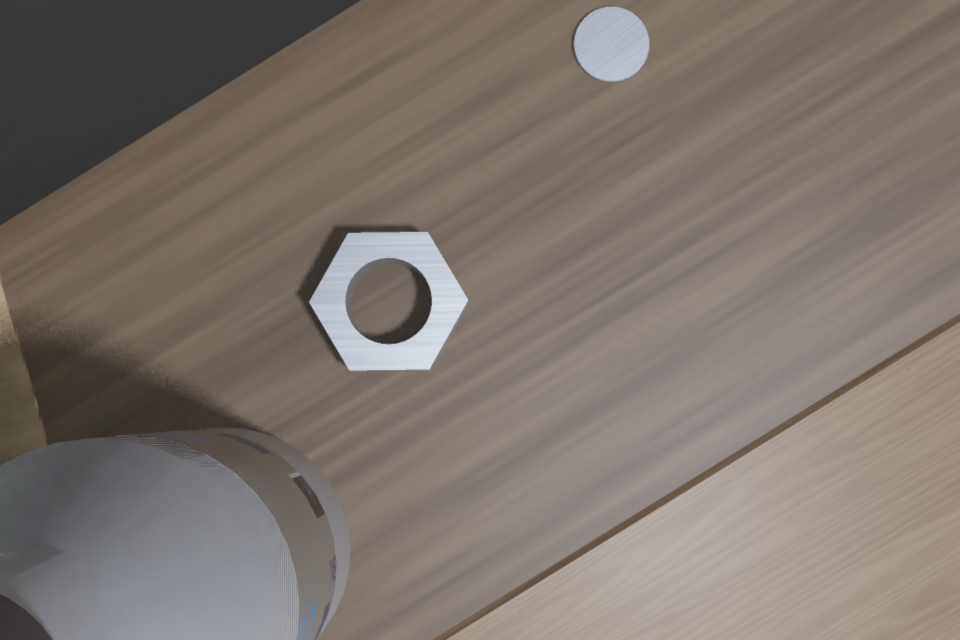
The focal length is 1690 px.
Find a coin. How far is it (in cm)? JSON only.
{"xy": [611, 44], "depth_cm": 41.2}
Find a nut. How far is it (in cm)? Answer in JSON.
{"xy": [367, 258], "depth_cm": 39.4}
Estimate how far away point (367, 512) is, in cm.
40.8
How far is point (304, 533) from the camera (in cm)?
32.1
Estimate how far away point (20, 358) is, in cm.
40.8
